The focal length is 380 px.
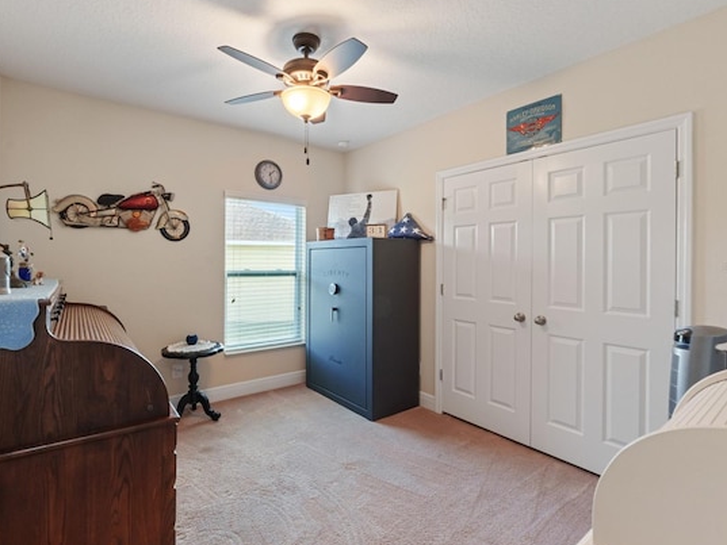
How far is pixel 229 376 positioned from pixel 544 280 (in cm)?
278

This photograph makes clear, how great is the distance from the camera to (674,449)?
0.55 metres

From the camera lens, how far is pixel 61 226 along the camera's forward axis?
264 cm

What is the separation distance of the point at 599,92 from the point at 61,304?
344cm

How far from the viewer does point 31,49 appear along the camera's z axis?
81.6 inches

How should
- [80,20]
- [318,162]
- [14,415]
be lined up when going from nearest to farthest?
[14,415], [80,20], [318,162]

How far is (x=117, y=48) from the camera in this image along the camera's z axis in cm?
210

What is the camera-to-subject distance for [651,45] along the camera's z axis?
219cm

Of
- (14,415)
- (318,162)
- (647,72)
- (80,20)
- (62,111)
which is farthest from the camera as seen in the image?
(318,162)

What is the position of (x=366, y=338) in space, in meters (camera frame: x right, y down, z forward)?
(0.01, 0.56, 3.20)

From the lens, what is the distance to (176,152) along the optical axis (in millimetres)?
3144

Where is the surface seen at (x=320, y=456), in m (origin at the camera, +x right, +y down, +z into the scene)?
(-0.30, 1.25, 2.56)

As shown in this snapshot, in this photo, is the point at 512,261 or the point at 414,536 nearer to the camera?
the point at 414,536

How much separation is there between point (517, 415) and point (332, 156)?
309 cm

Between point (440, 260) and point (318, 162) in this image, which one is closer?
point (440, 260)

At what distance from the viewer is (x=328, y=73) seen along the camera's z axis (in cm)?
196

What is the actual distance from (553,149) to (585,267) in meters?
0.80

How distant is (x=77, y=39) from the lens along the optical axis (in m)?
2.01

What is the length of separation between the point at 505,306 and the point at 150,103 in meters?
3.17

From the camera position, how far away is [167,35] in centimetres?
199

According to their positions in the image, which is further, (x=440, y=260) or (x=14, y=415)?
(x=440, y=260)

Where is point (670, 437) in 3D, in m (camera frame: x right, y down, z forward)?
(0.42, 0.23, 0.56)

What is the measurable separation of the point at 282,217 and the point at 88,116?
1793mm
